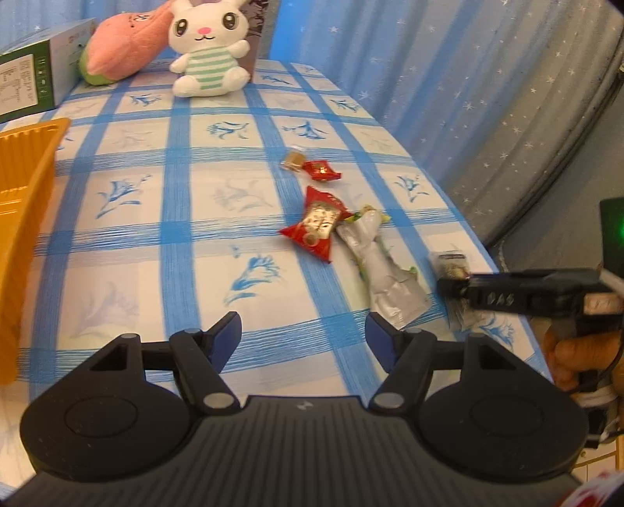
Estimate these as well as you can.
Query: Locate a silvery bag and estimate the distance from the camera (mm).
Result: (384, 273), 238 mm
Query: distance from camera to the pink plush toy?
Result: Somewhere near 325 mm.
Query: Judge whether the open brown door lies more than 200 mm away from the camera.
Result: This image doesn't seem to have an open brown door in it.
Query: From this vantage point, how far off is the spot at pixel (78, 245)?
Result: Depth: 197 mm.
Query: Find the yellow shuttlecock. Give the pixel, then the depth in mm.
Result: I can't tell, because I don't see any yellow shuttlecock.
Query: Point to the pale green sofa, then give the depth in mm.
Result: I can't answer that: there isn't a pale green sofa in the photo.
